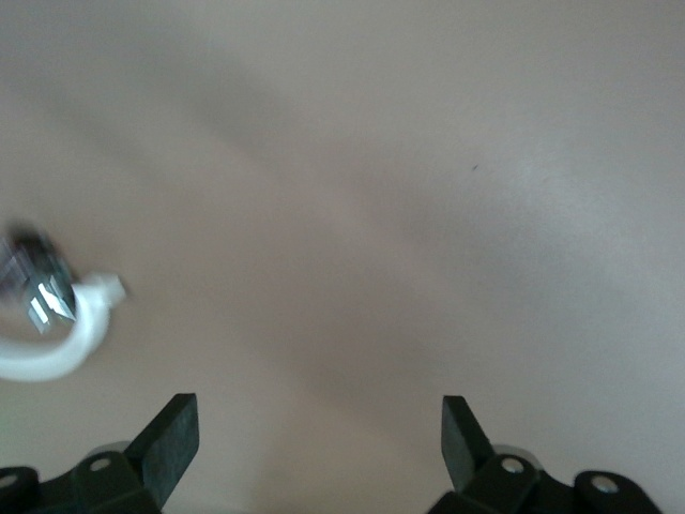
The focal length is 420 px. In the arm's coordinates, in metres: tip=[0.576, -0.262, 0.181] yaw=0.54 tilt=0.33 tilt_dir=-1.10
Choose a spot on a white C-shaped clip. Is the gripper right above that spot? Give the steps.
White C-shaped clip: pixel (25, 361)
Going straight down, the gripper lands at: (336, 245)
Offset right in the image ≈ -0.286 m
Offset up in the image ≈ -0.104 m
Image right, in the arm's axes = (cos(yaw), sin(yaw)) = (cos(0.54), sin(0.54)) = (0.858, 0.514)
Image up, in the arm's axes = (-sin(yaw), cos(yaw)) = (-0.514, 0.858)
Move = offset right × image right + offset up × image up = -0.286 × (0.858, 0.514) + (-0.104) × (-0.514, 0.858) = (-0.192, -0.236) m
Target = tip + move = (0.576, -0.262) + (-0.192, -0.236) = (0.384, -0.498) m
Length of the move = √((-0.192)² + (-0.236)²) = 0.304 m
Lined up (within 0.02 m)? 0.304 ≥ 0.02, so no
